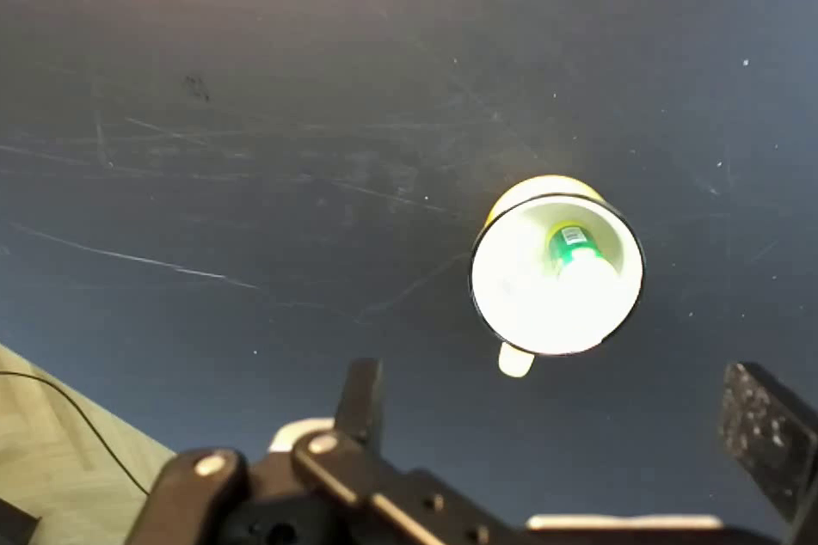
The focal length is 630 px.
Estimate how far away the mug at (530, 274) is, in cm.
34.1
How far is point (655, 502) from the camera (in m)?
0.496
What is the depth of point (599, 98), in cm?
38.9
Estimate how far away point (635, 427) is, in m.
0.473
